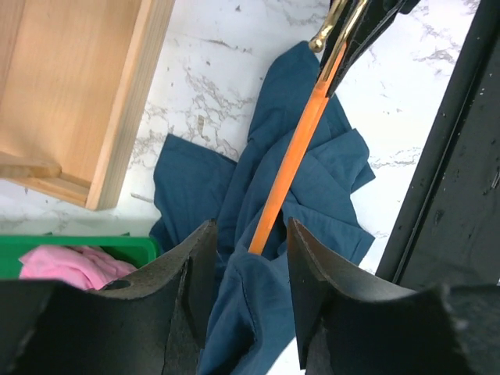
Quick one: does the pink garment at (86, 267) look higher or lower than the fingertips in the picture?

lower

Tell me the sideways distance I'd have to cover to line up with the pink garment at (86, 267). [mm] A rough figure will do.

left by 217

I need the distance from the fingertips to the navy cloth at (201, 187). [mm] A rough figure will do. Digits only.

295

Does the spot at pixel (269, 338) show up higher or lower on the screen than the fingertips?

lower

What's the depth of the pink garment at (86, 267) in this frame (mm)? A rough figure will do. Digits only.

395

